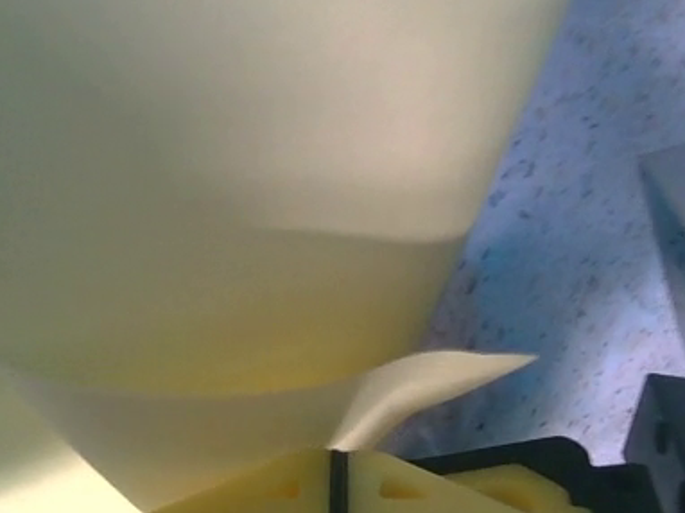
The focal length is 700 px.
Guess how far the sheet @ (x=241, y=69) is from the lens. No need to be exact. 9 cm
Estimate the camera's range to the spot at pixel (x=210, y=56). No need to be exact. 8 cm
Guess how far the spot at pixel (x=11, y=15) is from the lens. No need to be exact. 7 cm
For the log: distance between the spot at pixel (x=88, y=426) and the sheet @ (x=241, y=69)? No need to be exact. 5 cm
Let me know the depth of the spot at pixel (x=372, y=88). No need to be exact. 10 cm
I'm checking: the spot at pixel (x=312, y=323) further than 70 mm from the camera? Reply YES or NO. YES
